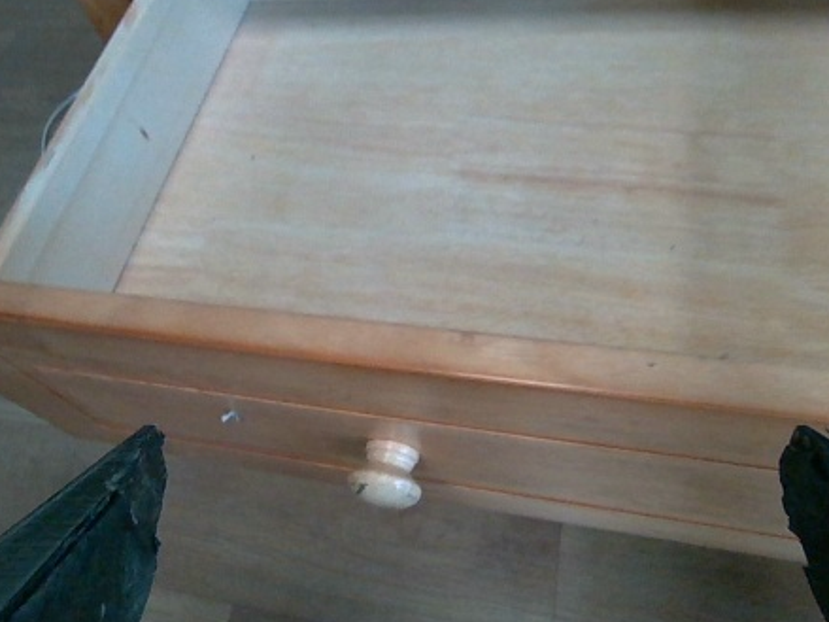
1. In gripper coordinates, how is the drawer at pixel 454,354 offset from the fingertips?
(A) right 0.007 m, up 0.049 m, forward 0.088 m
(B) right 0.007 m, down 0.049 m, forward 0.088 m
B
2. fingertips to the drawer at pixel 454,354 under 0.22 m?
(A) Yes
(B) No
A
